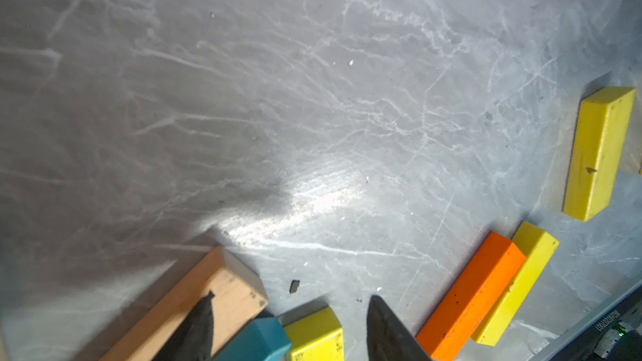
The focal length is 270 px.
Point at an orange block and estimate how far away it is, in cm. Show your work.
Location: (492, 269)
Edges: (453, 285), (488, 311)
Size in pixels = √((488 − 453)² + (311 − 285)²) = 44 px
Real size ≈ 3.0 cm
Distance from the camera = focal length × real size ÷ size in pixels = 270 × 3.0 ÷ 44 = 18.4 cm
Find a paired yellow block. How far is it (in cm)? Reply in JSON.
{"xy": [315, 333], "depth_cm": 13.4}
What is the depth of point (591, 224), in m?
0.246
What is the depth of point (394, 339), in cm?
7.4
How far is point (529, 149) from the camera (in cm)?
17.5
